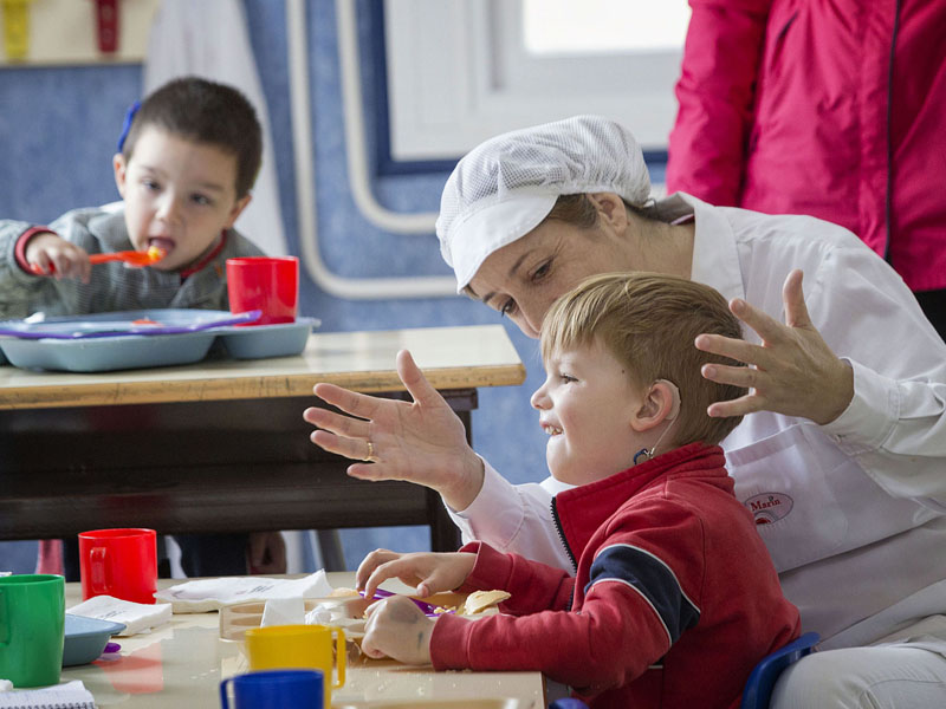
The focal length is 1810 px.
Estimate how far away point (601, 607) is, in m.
1.217
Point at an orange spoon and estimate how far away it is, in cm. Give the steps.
Position in the image: (118, 257)
Opposite edges: (31, 270), (167, 252)
Apparent size = √((167 − 31)² + (270 − 252)²) = 137 px
Real size ≈ 17.6 cm
Depth = focal length × real size / apparent size = 1810 × 17.6 / 137 = 232.5 cm
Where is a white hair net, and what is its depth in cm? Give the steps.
Position in the image: (531, 184)
Opposite edges: (436, 229), (633, 137)
Apparent size = √((633 − 436)² + (229 − 137)²) = 217 px
Real size ≈ 19.6 cm
Depth = focal length × real size / apparent size = 1810 × 19.6 / 217 = 163.5 cm
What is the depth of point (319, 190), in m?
3.118
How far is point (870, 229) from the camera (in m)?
1.918
